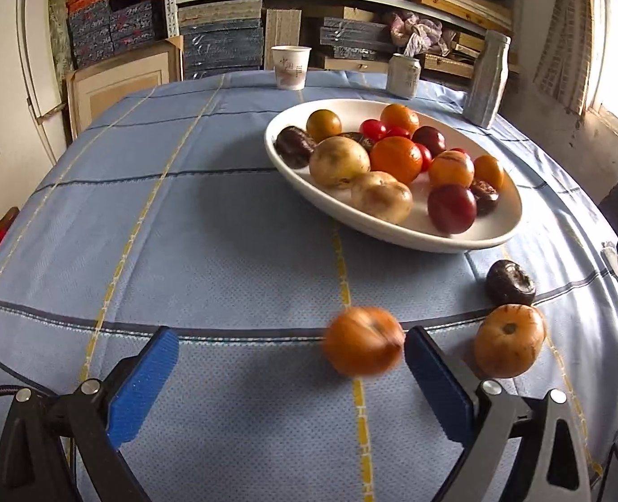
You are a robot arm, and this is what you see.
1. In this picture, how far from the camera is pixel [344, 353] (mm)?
Roughly 116 mm from the viewpoint.
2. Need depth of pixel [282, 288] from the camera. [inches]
Roughly 6.6 in.
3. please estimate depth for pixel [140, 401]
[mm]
About 68 mm from the camera.
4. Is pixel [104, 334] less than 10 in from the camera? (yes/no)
Yes
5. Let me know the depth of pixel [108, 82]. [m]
I'd say 0.857 m.
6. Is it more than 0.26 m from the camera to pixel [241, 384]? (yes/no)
No
